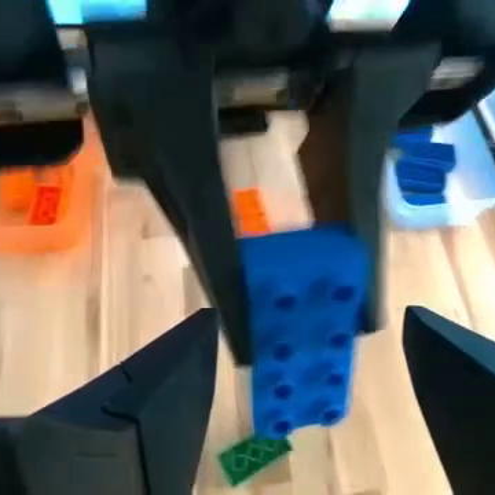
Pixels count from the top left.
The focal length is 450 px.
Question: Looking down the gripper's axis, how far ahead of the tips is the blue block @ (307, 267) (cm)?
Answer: Approx. 0.9 centimeters.

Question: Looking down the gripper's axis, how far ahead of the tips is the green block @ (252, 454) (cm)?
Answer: Approx. 21.7 centimeters.

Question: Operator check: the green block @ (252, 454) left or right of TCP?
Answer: Left, no doubt.

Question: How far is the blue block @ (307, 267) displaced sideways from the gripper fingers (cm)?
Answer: 0.2 centimeters to the left.

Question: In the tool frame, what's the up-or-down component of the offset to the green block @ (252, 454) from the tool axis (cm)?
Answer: Move 26.2 centimeters down.

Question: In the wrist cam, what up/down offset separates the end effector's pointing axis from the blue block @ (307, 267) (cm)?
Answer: Move 1.1 centimeters up.

